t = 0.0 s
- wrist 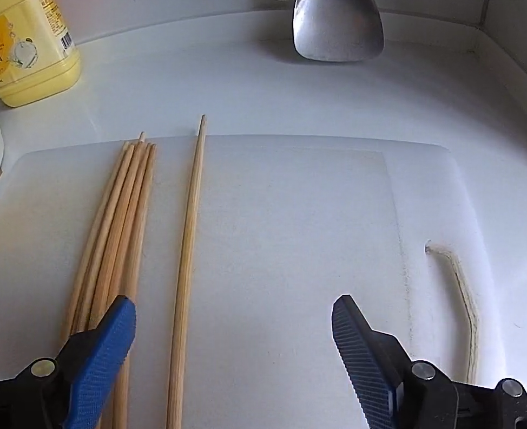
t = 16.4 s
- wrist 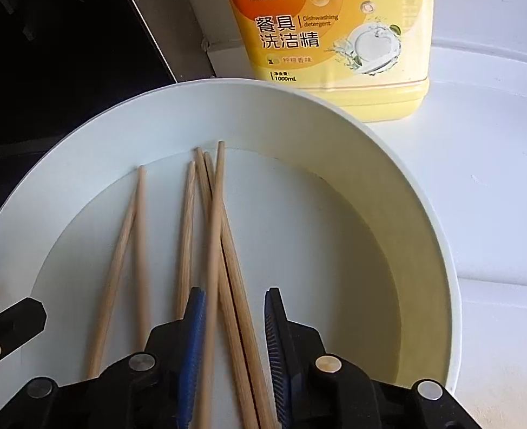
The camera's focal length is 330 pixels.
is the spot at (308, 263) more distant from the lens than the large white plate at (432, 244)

Yes.

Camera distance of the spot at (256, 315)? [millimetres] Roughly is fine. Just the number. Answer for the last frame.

176

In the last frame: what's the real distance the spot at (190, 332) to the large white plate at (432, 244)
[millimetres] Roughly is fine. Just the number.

97

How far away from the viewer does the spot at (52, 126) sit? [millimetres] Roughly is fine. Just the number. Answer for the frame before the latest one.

311

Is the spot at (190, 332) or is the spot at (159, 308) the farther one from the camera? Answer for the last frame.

spot at (159, 308)

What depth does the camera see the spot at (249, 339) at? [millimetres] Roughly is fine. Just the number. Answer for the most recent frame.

167

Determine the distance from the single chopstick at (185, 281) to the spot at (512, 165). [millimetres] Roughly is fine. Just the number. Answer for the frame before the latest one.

281

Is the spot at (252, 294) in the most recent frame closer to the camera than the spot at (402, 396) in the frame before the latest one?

No.

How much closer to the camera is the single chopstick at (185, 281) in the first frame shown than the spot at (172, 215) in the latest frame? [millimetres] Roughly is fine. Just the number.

46

